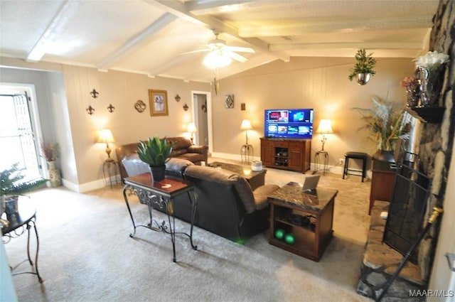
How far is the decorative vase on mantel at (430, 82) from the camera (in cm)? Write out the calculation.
Opposite edges: (432, 65), (432, 105)
Real span ≈ 31.6 cm
Span in the image = 105 - 65 = 40 px
Focal length ≈ 220 px
Depth = focal length × real span / span in the image = 220 × 31.6 / 40 = 173.8 cm
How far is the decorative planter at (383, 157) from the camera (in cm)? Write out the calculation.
Opposite edges: (372, 157), (395, 159)
Real span ≈ 38.4 cm
Span in the image = √((395 - 372)² + (159 - 157)²) = 23 px
Depth = focal length × real span / span in the image = 220 × 38.4 / 23 = 367.3 cm
